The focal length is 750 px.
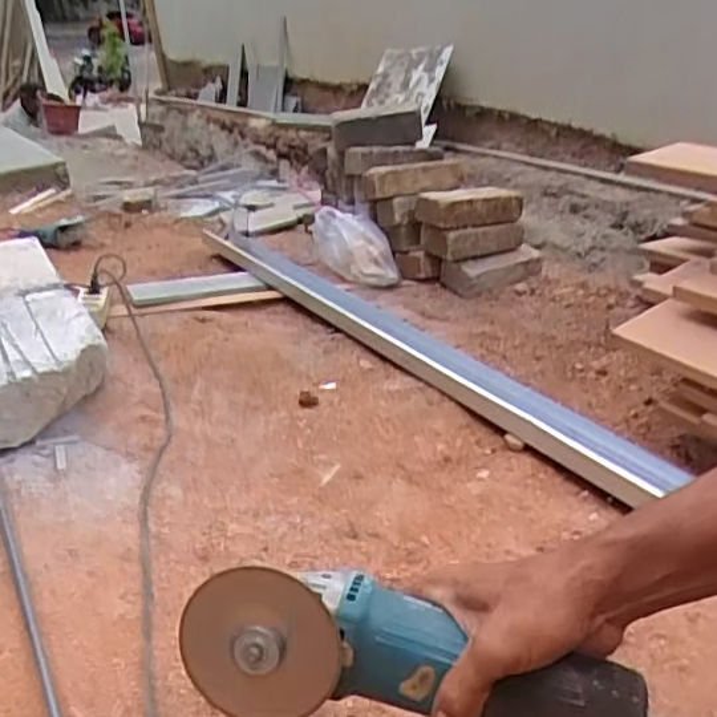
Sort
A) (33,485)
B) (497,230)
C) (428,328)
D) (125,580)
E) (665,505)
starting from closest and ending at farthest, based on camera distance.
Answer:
(665,505) < (125,580) < (33,485) < (428,328) < (497,230)

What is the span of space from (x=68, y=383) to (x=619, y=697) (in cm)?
84.7

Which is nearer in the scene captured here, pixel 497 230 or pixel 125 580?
pixel 125 580

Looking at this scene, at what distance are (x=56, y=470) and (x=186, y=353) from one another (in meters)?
0.36

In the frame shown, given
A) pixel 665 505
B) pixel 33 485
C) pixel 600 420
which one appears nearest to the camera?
pixel 665 505

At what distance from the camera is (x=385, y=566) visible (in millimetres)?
840

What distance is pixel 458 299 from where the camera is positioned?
1.52m

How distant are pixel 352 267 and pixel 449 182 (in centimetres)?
30.8

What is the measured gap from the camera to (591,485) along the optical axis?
0.94 metres

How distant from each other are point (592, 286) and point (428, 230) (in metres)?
0.37

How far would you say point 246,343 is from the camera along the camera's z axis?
4.425 ft

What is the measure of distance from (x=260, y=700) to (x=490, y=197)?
4.209 feet

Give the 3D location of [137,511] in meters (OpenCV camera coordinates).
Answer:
(-0.269, 0.187, 0.918)

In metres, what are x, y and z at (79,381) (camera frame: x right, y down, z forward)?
(-0.402, 0.033, 1.086)

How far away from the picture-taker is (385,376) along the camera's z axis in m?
1.22

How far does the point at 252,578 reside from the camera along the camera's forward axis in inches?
17.05

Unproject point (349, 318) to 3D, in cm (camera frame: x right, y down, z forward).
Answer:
(-1.6, -7.3, 135.9)

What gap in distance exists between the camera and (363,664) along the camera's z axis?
17.44 inches

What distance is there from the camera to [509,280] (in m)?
1.57

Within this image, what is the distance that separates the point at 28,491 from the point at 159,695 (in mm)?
377

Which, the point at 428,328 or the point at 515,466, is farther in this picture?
the point at 428,328

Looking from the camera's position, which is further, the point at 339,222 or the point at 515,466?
the point at 339,222

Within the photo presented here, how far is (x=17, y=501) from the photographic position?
922 millimetres
